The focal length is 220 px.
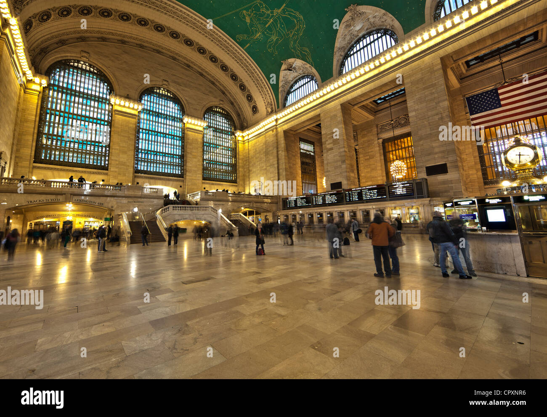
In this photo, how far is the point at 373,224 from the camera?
502 cm

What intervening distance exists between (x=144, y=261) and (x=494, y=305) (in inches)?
343

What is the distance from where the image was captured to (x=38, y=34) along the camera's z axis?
19562 millimetres

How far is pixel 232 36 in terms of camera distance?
2589 cm

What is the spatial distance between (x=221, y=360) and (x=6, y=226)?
21.1 m

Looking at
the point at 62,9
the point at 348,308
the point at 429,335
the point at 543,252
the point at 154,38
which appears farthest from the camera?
the point at 154,38

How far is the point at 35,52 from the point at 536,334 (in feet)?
114

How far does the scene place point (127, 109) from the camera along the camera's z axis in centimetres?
2494

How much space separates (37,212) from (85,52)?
17.8 meters

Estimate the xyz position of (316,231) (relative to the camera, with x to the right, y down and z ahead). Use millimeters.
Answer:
(4310, 2336, 21719)

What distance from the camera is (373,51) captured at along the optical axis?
21.0m

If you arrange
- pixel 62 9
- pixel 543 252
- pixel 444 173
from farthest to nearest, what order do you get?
pixel 62 9, pixel 444 173, pixel 543 252

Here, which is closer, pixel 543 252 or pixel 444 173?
pixel 543 252

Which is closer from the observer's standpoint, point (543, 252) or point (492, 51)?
point (543, 252)

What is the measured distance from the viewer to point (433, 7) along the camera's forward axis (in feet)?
54.4

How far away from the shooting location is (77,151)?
880 inches

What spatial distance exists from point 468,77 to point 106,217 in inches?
1377

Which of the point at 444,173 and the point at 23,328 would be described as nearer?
the point at 23,328

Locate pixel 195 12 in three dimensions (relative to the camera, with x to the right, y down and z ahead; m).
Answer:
(-8.47, -21.40, 23.48)

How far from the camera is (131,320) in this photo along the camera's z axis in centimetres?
284

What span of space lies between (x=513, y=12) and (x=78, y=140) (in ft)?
122

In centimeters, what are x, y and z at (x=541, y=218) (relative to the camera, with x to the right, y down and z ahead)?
(551, 21, 442)

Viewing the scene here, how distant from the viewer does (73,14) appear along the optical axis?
21.1 meters
